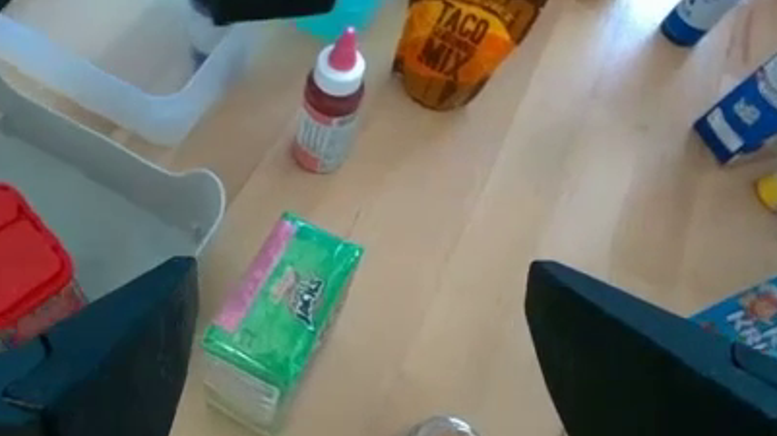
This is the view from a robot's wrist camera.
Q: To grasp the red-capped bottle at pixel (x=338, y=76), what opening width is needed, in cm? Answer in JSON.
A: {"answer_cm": 3.1}
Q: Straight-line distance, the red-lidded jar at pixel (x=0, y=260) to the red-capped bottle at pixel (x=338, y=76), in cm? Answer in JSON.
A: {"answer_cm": 19.4}
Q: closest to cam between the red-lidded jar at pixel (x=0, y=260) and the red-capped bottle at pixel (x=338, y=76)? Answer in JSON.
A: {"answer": "red-lidded jar"}
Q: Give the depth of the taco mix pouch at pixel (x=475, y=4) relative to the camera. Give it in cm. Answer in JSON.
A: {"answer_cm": 38.9}
